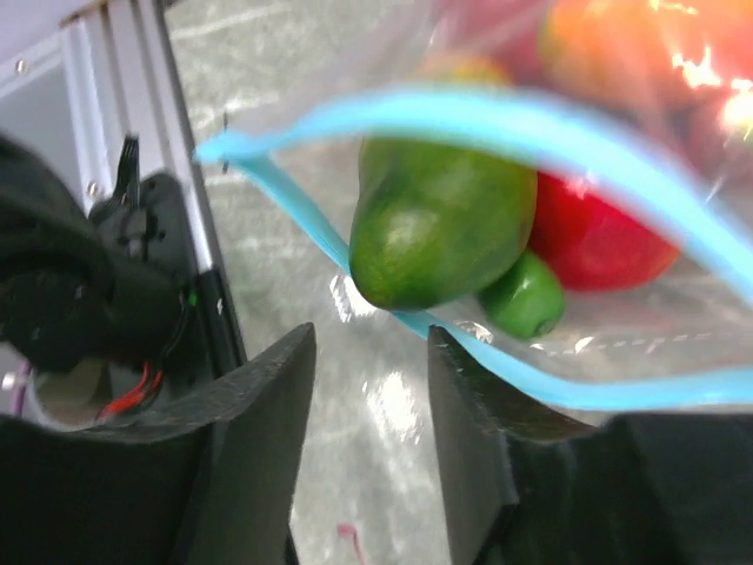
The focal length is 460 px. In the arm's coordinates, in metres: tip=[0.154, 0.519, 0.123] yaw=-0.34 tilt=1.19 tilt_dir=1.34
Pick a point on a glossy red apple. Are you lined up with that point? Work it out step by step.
Glossy red apple: pixel (594, 246)
Going straight down, the gripper lands at: (431, 372)
Offset right in the image ~ 0.078 m
Offset up in the image ~ 0.038 m
Image right, in the arm's axes = (cos(yaw), sin(yaw)) = (cos(-0.34), sin(-0.34)) = (0.943, -0.333)
Image up, in the arm's axes = (-sin(yaw), cos(yaw)) = (0.333, 0.943)
Move = offset right * image right + offset up * image up = 0.078 * (0.943, -0.333) + 0.038 * (0.333, 0.943) = (0.086, 0.010) m
New position = tip + move = (0.154, 0.519) + (0.086, 0.010) = (0.240, 0.529) m
Distance to move = sqrt(0.086**2 + 0.010**2) = 0.087 m
Lined up (within 0.02 m)? 0.087 >= 0.02, so no
